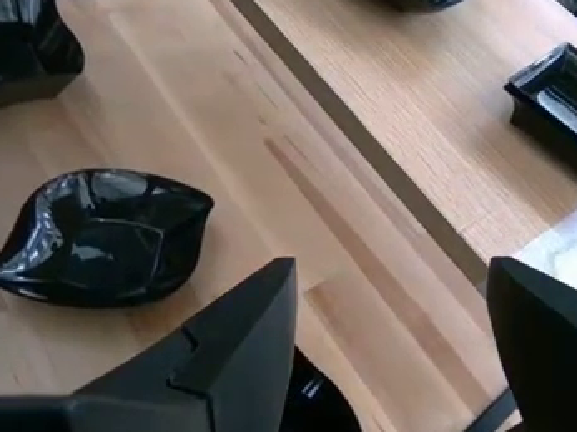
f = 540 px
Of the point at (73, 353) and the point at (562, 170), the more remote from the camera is the point at (73, 353).
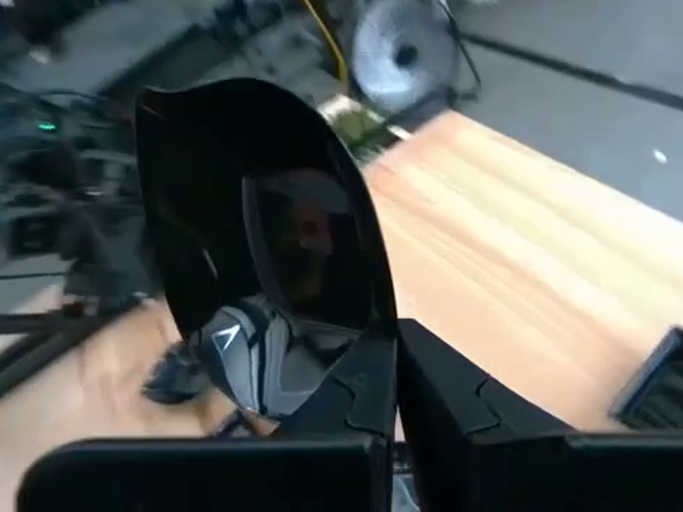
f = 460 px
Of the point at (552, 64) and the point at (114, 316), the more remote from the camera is the point at (552, 64).
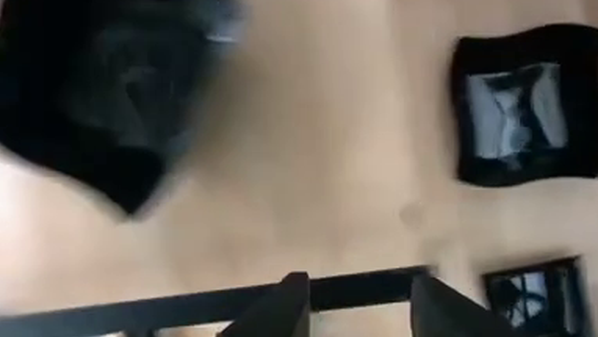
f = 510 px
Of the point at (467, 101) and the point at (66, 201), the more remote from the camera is the point at (467, 101).
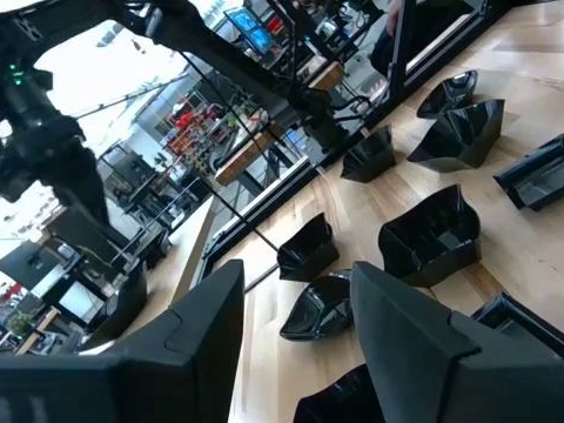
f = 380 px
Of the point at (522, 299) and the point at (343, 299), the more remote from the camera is the point at (343, 299).
